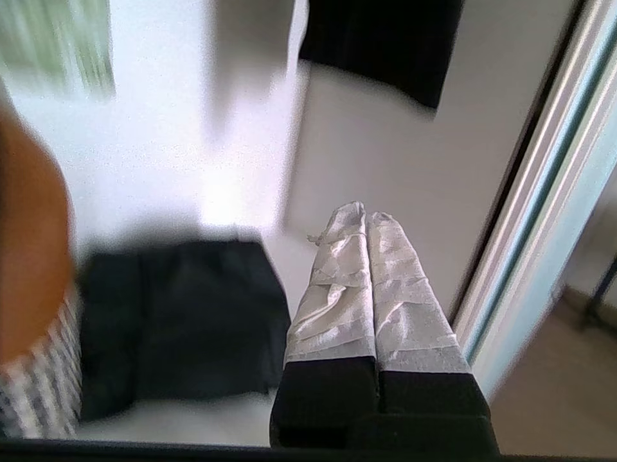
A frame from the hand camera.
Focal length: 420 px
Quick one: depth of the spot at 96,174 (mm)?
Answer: It's roughly 728 mm from the lens.
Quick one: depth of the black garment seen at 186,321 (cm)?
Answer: Somewhere near 60.3 cm.
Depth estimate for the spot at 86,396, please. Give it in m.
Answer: Looks like 0.509 m.
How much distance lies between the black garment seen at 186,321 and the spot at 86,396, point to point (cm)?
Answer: 15.1 cm
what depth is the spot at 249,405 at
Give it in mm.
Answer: It's roughly 600 mm from the lens.
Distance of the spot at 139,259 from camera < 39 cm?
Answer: no
